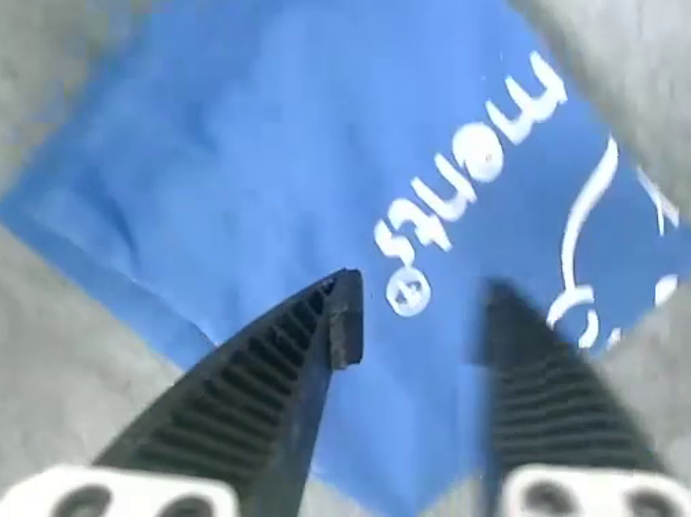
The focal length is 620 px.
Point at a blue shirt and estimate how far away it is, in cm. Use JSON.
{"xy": [298, 93], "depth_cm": 18.5}
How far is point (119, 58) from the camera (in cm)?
18.2
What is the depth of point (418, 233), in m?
0.201
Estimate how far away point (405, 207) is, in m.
0.198
